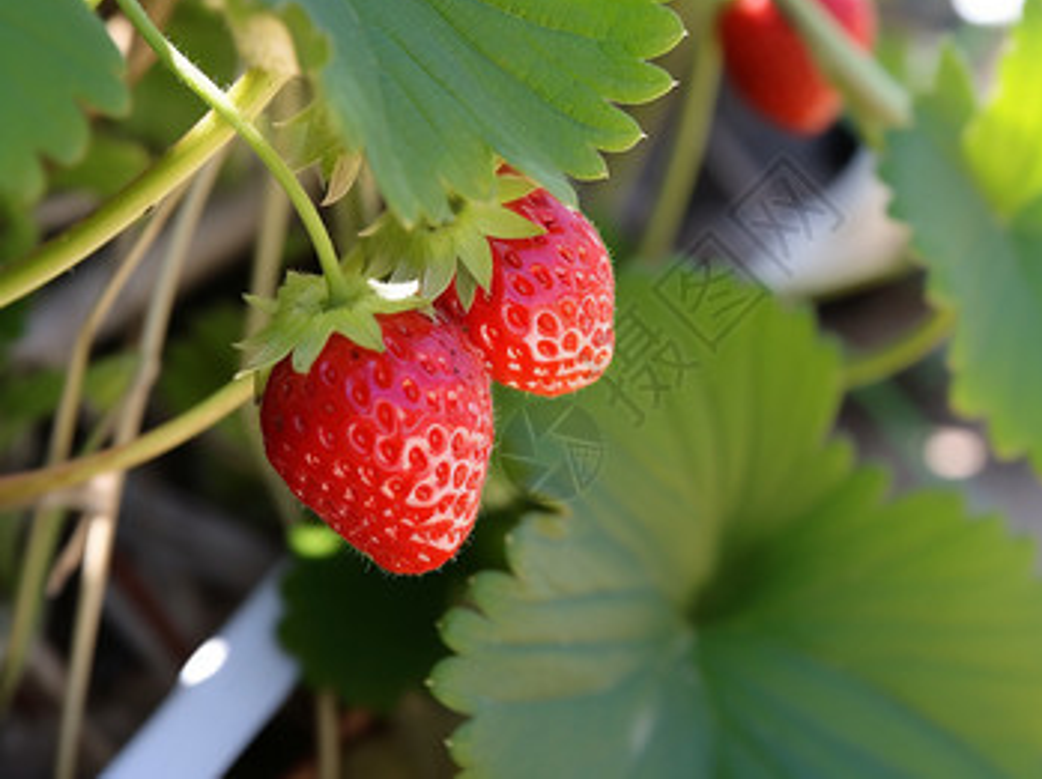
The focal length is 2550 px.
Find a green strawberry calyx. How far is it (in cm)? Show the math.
Position in the image: (449, 243)
Opposite edges: (365, 273), (526, 219)
Size in pixels = √((526 − 365)² + (273 − 219)²) = 170 px
Physical size ≈ 1.9 cm
Distance from the camera = focal length × physical size / size in pixels = 2550 × 1.9 / 170 = 28.5 cm
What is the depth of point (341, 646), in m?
0.378
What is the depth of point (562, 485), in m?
0.356
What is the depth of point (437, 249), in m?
0.289
